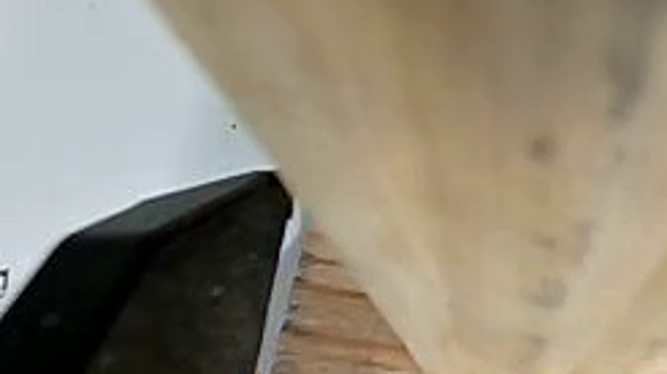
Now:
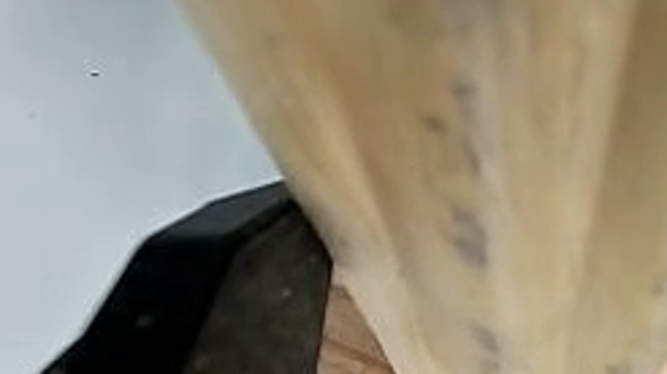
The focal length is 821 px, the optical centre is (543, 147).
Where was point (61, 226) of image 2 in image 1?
[116, 95]
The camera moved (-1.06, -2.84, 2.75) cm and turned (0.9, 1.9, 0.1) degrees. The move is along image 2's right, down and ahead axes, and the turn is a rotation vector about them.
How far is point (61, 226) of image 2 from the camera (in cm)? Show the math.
Match in image 1: (116, 95)
Lens distortion: small
Without the rotation = (116, 95) rotated by (-0.9, -1.9, -0.1) degrees = (81, 108)
Disparity in y = 108 - 226 = -118 px
Pixels from centre = 108 - 147 = -39 px
Depth = (focal length · move down - pixels from centre · move ahead) / disparity = (821 · (-2.84) - (-39) · 2.75) / (-118) = (-2331.64 - (-107.25)) / (-118) = -2224.39 / (-118) = 18.9 cm
